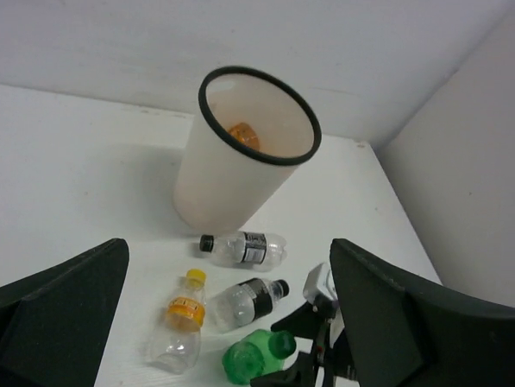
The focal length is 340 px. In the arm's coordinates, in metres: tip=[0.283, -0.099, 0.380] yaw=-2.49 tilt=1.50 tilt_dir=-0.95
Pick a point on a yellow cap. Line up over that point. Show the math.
Yellow cap: pixel (197, 275)
Where the gripper would land: (128, 376)
Offset right in the picture ≈ 0.077 m
Offset up in the picture ≈ 0.147 m
Picture right, in the arm's axes = (cos(yaw), sin(yaw)) = (cos(-2.49), sin(-2.49)) = (-0.795, -0.606)
Picture up, in the arm's axes = (-sin(yaw), cos(yaw)) = (0.606, -0.795)
Move = offset right * picture right + offset up * picture up = 0.077 * (-0.795, -0.606) + 0.147 * (0.606, -0.795) = (0.028, -0.164) m
Goal = tip + move = (0.283, -0.099) + (0.028, -0.164) = (0.311, -0.263) m
Distance to move = sqrt(0.028^2 + (-0.164)^2) = 0.166 m
Lined up already (within 0.02 m)? 0.166 >= 0.02, so no
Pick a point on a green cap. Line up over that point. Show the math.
Green cap: pixel (282, 344)
Where the gripper would land: (128, 376)
Offset right in the picture ≈ 0.161 m
Offset up in the picture ≈ 0.024 m
Picture right, in the arm's axes = (cos(yaw), sin(yaw)) = (cos(-2.49), sin(-2.49)) = (-0.795, -0.606)
Picture up, in the arm's axes = (-sin(yaw), cos(yaw)) = (0.606, -0.795)
Move = offset right * picture right + offset up * picture up = 0.161 * (-0.795, -0.606) + 0.024 * (0.606, -0.795) = (-0.113, -0.117) m
Goal = tip + move = (0.283, -0.099) + (-0.113, -0.117) = (0.170, -0.216) m
Distance to move = sqrt((-0.113)^2 + (-0.117)^2) = 0.163 m
Lined up already (within 0.02 m)? 0.163 >= 0.02, so no
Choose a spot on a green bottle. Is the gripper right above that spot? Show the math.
Green bottle: pixel (259, 355)
Where the gripper would land: (128, 376)
Offset right in the picture ≈ 0.152 m
Offset up in the picture ≈ 0.021 m
Picture right, in the arm's axes = (cos(yaw), sin(yaw)) = (cos(-2.49), sin(-2.49)) = (-0.795, -0.606)
Picture up, in the arm's axes = (-sin(yaw), cos(yaw)) = (0.606, -0.795)
Move = offset right * picture right + offset up * picture up = 0.152 * (-0.795, -0.606) + 0.021 * (0.606, -0.795) = (-0.108, -0.109) m
Goal = tip + move = (0.283, -0.099) + (-0.108, -0.109) = (0.175, -0.208) m
Distance to move = sqrt((-0.108)^2 + (-0.109)^2) = 0.153 m
Lined up (within 0.02 m)? 0.153 >= 0.02, so no
